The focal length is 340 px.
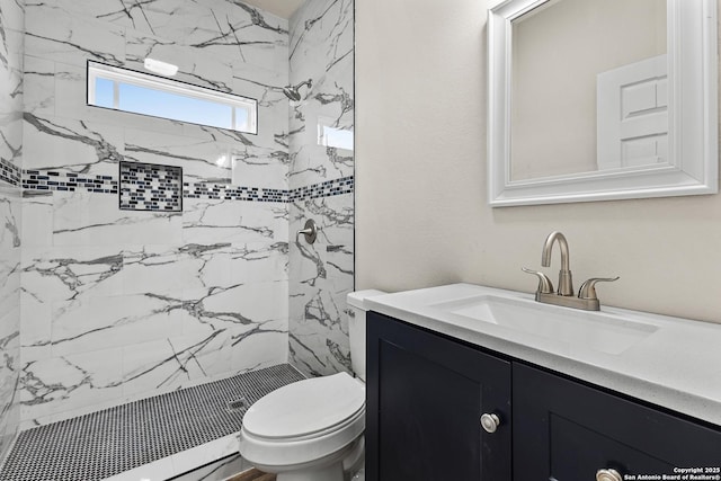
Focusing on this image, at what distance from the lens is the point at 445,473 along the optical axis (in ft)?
2.56

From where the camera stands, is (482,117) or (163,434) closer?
(482,117)

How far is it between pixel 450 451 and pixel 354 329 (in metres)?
0.88

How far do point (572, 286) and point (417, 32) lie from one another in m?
1.29

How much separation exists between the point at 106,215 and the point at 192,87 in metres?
0.99

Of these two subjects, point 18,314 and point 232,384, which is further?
point 232,384

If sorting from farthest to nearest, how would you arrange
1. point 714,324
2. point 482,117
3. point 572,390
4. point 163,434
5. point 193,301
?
point 193,301
point 163,434
point 482,117
point 714,324
point 572,390

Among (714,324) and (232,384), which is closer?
(714,324)

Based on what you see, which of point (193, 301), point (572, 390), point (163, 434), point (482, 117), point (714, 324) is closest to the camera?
point (572, 390)

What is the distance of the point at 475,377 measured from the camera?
28.0 inches

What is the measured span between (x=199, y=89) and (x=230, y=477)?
2.30 metres

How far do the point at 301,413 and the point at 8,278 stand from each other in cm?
156

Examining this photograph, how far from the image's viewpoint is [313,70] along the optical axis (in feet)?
7.73

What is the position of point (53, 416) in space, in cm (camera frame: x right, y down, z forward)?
(-169, 97, 187)

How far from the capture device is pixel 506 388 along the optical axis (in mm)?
655

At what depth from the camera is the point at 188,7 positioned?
2244 mm

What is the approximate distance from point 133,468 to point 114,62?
218cm

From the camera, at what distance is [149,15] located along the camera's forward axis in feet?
6.93

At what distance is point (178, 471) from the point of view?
1.48m

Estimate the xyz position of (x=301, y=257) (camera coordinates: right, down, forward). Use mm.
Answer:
(-435, 124, 2490)

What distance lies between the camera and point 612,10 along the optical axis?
971 mm

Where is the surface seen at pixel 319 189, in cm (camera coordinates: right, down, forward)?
(-28, -34, 229)

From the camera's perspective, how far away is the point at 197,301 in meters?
2.30
